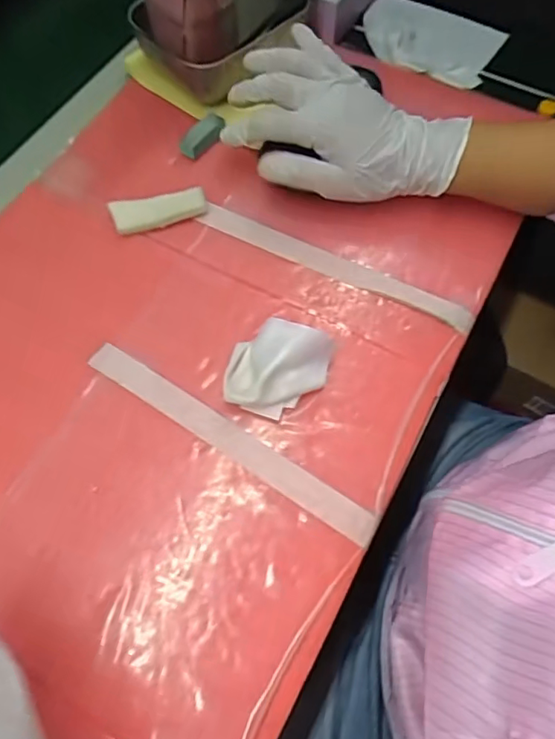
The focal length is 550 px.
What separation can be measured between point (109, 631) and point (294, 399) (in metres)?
0.167

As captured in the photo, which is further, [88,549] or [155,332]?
[155,332]

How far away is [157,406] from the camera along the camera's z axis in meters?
0.351

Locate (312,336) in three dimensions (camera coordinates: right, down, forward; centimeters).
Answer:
(2.2, -2.1, 34.8)

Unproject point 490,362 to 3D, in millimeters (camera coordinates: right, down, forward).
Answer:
(228, -8, 587)

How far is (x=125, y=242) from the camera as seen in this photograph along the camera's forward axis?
1.312ft

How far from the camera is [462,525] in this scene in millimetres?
258

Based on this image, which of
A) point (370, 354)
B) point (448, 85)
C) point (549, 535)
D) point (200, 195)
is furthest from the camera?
point (448, 85)

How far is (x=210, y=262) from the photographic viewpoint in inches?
15.58

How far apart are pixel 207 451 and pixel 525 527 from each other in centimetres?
18.2

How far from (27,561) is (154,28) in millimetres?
395

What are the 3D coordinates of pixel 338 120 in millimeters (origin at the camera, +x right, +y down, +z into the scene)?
(41, -169, 372)

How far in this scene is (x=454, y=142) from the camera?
0.383 meters

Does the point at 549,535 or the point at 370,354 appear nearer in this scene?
the point at 549,535

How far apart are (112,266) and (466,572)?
29.9cm

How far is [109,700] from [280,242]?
30.2 cm

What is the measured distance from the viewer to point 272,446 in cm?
34.0

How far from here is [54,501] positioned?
0.323 metres

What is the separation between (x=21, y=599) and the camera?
0.299 meters

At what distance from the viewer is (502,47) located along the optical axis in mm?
525

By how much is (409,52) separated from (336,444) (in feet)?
1.173

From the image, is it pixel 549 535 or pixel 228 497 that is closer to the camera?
pixel 549 535

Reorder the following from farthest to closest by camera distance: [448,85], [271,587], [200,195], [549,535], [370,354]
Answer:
[448,85] > [200,195] > [370,354] > [271,587] > [549,535]
